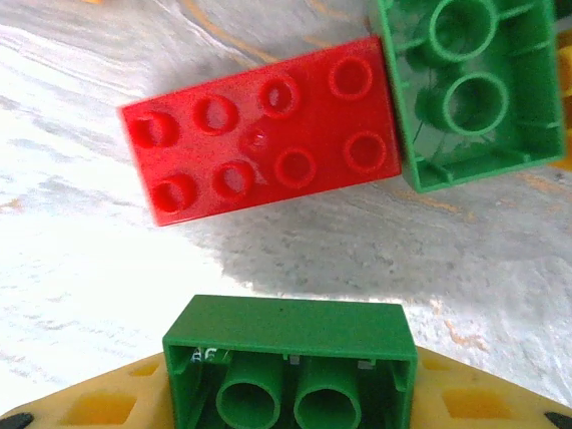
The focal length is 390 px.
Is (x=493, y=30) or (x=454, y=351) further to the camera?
(x=454, y=351)

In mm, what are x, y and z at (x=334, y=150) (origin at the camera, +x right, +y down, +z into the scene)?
(11, -15, 92)

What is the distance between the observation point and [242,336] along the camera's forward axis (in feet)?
0.246

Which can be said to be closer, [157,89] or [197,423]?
[197,423]

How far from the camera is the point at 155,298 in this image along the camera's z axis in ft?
0.428

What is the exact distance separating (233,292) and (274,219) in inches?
1.13

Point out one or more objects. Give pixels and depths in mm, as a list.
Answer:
- upturned green lego [472,77]: 82 mm
- held green lego [290,333]: 76 mm
- red eight-stud lego [261,132]: 92 mm

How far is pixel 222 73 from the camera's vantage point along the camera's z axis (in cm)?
10.9

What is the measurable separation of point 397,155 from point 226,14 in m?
0.059

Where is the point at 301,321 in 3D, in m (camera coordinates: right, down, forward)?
(0.003, 0.022, 0.081)

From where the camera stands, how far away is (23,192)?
0.126 meters

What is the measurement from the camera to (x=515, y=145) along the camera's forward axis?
9.5 centimetres

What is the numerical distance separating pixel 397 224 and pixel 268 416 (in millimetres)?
63

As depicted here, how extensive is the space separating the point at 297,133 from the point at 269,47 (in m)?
0.030

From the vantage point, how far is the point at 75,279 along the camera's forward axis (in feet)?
0.434

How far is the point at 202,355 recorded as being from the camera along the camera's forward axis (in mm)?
85

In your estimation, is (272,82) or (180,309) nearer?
(272,82)

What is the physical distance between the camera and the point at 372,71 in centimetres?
8.5
